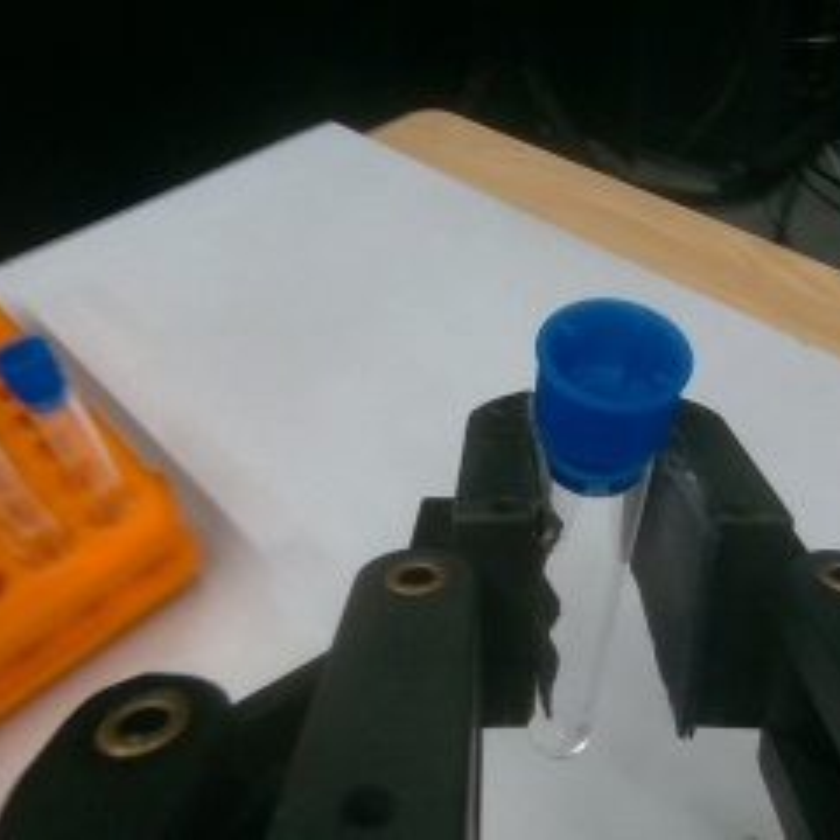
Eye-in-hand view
1. Would turning the camera right swing it away from or toward the blue-capped test tube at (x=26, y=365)?
Away from
2. After exchanging the two side halves of this picture, would the right half contain the blue-capped test tube?
Yes
3. If the centre marker had to be moved to sit on the blue cap at (x=614, y=358), should the marker go left or right?
Right
